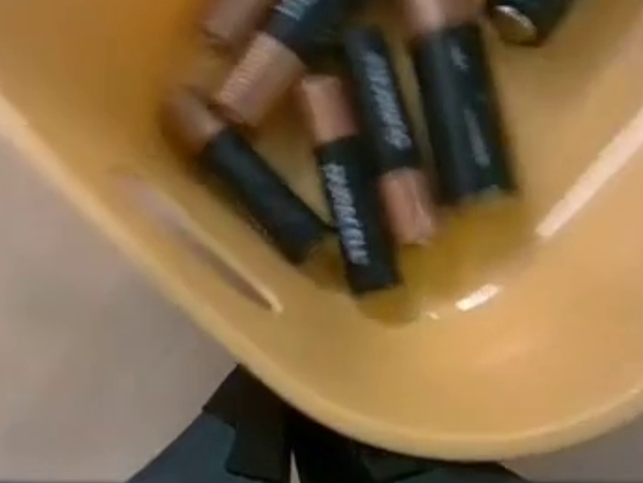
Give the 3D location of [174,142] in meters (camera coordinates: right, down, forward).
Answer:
(-0.029, -0.019, 0.115)

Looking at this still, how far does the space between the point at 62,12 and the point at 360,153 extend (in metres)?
0.057

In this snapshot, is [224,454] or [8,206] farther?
[8,206]

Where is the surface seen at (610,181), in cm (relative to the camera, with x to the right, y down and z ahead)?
(5.4, -1.1, 12.3)

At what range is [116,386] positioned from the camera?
127 millimetres

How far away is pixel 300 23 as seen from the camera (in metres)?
0.113

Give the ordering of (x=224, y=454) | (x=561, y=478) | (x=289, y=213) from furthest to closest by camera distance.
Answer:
(x=561, y=478), (x=289, y=213), (x=224, y=454)

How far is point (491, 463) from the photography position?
0.065 metres

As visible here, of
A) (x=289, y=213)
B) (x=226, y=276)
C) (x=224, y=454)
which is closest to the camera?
(x=224, y=454)

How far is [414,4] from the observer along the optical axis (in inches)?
4.55

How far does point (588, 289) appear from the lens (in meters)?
0.107

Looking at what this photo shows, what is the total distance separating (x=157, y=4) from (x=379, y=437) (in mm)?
86

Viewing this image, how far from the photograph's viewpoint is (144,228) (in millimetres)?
78

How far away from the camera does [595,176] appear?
0.125 meters

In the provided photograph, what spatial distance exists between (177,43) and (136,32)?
0.010m

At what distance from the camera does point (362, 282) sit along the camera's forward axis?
0.364ft

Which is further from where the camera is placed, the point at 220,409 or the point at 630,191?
the point at 630,191

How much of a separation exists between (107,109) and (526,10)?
7.6 cm

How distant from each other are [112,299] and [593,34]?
4.45 inches

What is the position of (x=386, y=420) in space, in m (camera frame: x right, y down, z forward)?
(0.007, 0.021, 0.071)

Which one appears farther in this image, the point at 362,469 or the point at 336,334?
the point at 336,334

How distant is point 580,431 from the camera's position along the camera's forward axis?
7.4 centimetres

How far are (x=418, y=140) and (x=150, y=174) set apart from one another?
0.162ft
